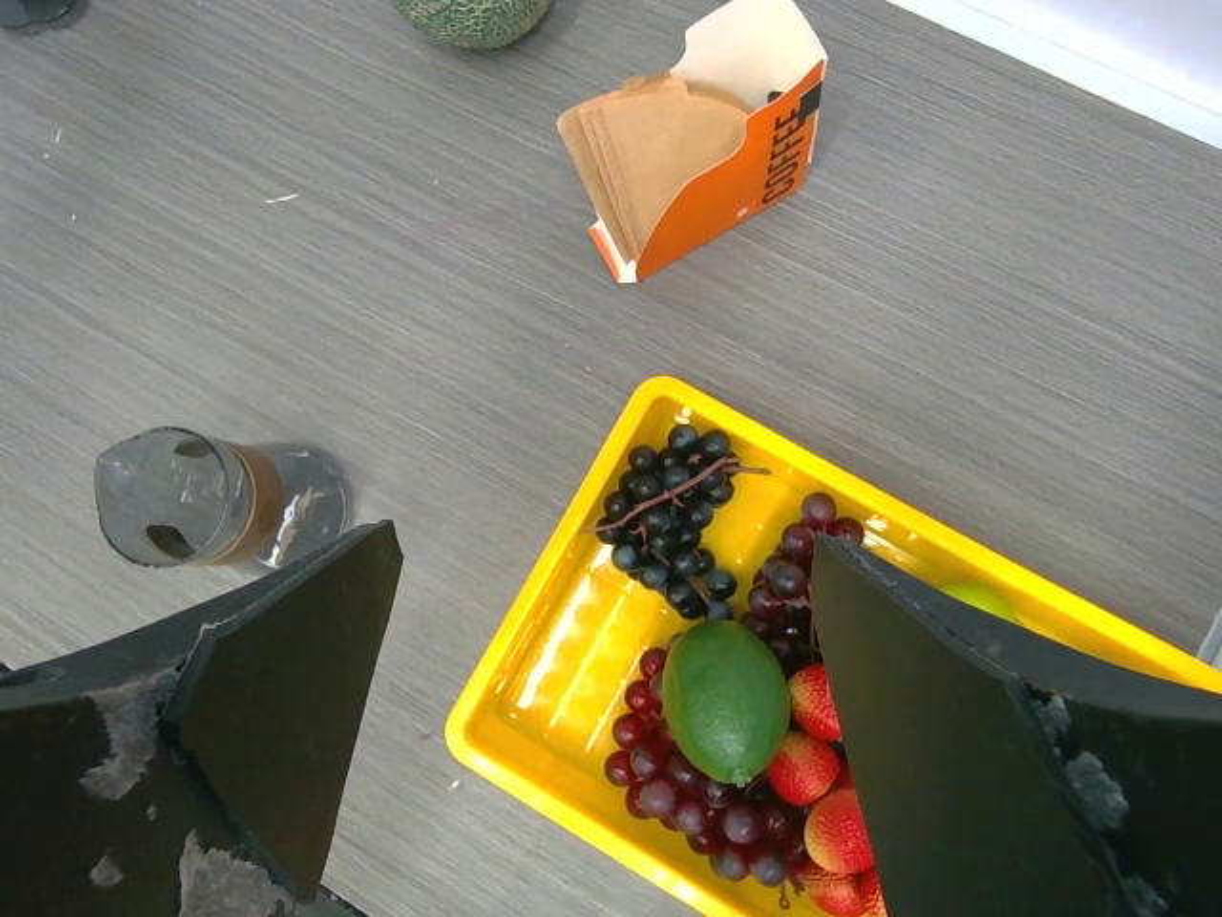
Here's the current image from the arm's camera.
Would a line sliding down from the top of the photo reach the orange pack before the green fruit @ (722, 679)?
Answer: Yes.
If the picture loses rows of pixels from its top, does the green fruit @ (722, 679) outlast the orange pack?
Answer: Yes.
